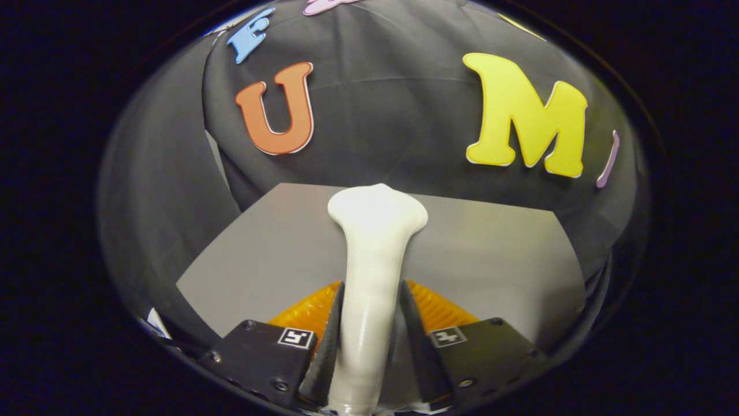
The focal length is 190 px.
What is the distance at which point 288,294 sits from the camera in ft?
0.398

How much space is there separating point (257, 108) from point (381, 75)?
0.369 meters

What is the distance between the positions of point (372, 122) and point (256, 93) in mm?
376

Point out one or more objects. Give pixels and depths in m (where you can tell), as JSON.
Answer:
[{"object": "black cloth wall", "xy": [381, 115], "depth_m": 0.351}, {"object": "grey tabletop", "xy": [496, 260], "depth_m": 0.131}, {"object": "white garment steamer", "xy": [372, 260]}]

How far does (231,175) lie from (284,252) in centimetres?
64.8

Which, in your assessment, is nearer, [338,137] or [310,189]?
[310,189]

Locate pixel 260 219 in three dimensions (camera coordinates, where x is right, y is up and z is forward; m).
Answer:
(-0.148, -0.014, 0.209)

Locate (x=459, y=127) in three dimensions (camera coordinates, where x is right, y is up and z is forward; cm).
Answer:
(18.3, 20.4, 33.5)

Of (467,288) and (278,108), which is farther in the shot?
(278,108)

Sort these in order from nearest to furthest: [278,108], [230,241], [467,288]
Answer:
[467,288] < [230,241] < [278,108]

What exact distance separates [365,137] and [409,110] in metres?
0.125

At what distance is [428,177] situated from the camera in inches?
17.27

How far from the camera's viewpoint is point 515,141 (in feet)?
1.005

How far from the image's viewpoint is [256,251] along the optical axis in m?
0.162

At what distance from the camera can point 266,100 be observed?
0.358 m

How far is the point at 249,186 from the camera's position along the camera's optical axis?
582 millimetres

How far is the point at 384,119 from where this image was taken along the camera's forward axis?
35.7 cm

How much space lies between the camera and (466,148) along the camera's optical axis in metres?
0.363
